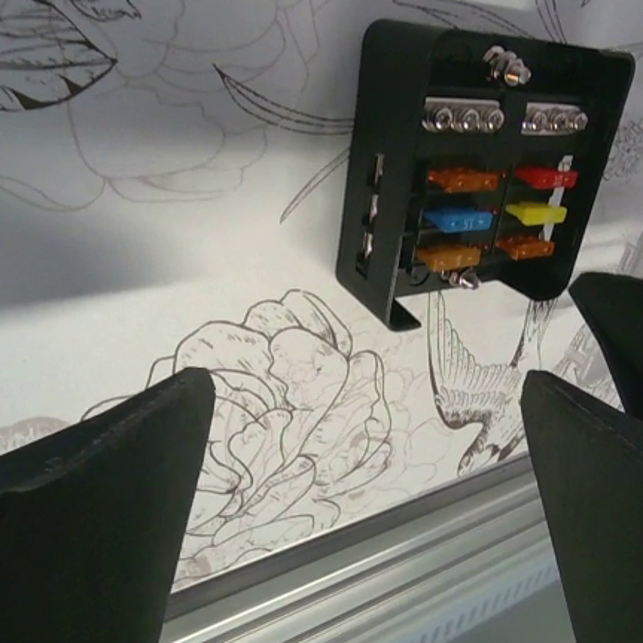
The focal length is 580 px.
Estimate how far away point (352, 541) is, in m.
0.288
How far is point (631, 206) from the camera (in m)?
0.283
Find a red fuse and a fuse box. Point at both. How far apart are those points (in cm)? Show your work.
Red fuse: pixel (541, 177), depth ~ 18.9 cm
Fuse box: pixel (484, 130), depth ~ 17.4 cm
Difference across the image ~ 2.4 cm
Depth difference = 18.9 - 17.4 = 1.5 cm
Straight-line distance = sqrt(difference across the image**2 + depth difference**2) = sqrt(2.4**2 + 1.5**2) = 2.8 cm
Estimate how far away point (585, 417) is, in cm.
10.6
